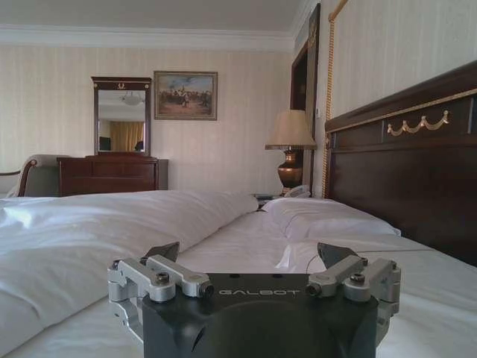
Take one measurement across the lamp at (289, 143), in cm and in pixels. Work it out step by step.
Physical size ≈ 55.6 cm
Edges: (279, 113), (301, 177)
Size in pixels = √((301 − 279)² + (177 − 113)²) = 68 px
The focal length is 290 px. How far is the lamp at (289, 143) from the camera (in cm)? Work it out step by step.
Depth = focal length × physical size ÷ size in pixels = 290 × 55.6 ÷ 68 = 237.1 cm
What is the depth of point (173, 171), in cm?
375.7
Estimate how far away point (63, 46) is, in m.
3.636
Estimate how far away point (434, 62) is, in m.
1.006
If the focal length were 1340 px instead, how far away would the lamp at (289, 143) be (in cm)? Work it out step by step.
Depth = focal length × physical size ÷ size in pixels = 1340 × 55.6 ÷ 68 = 1095.6 cm
